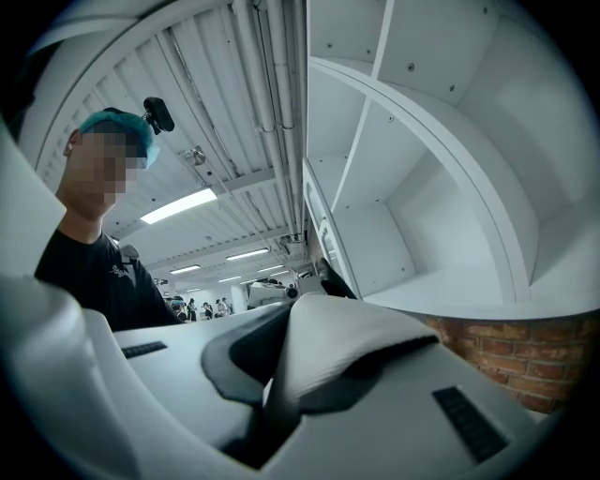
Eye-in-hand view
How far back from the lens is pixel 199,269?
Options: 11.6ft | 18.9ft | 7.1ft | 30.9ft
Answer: 11.6ft
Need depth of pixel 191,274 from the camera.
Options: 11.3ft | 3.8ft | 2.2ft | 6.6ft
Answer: 11.3ft
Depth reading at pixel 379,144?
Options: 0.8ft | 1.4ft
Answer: 0.8ft
